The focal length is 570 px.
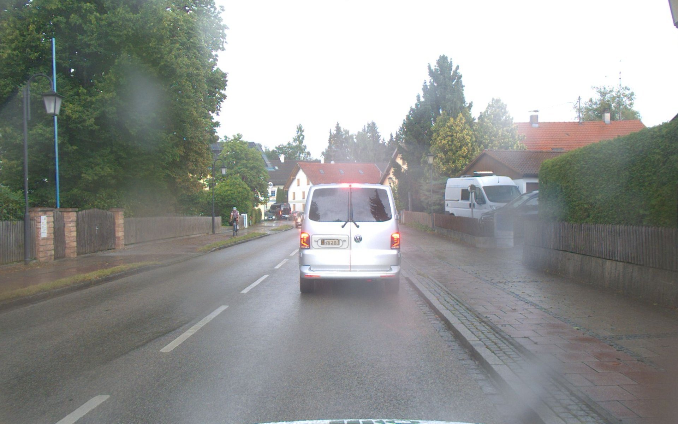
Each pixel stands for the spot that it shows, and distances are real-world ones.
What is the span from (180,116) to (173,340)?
744 inches

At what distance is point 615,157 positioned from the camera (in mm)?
9841

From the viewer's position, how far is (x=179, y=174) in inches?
1070

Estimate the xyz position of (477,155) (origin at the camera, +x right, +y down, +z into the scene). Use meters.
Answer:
(7.94, -3.01, 34.12)

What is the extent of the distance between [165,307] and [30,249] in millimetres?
7765

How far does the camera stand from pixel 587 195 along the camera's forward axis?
10929 millimetres

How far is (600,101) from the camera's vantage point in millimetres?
73201

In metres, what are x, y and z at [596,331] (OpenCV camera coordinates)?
(2.89, 1.35, 6.54)

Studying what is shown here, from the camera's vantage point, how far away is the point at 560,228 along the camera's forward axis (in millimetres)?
12428

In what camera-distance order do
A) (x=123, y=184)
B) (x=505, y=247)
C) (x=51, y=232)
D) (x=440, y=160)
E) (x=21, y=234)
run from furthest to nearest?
(x=440, y=160) → (x=123, y=184) → (x=505, y=247) → (x=51, y=232) → (x=21, y=234)

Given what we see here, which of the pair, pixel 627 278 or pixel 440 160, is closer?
pixel 627 278

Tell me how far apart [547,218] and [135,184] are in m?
16.0

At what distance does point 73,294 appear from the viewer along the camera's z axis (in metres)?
10.4

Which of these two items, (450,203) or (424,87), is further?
(424,87)

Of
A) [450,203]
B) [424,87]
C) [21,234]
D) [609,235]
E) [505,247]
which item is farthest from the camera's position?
[424,87]

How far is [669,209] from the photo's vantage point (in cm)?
815

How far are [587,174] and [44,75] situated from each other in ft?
57.1

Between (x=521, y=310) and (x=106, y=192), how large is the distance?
1736cm

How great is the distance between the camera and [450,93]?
3808 centimetres

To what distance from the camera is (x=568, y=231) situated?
11934mm

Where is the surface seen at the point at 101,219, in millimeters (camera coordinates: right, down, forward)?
(-8384, 347, 19640)

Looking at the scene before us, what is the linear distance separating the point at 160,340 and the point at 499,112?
31482 mm

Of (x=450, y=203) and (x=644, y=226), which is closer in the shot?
(x=644, y=226)
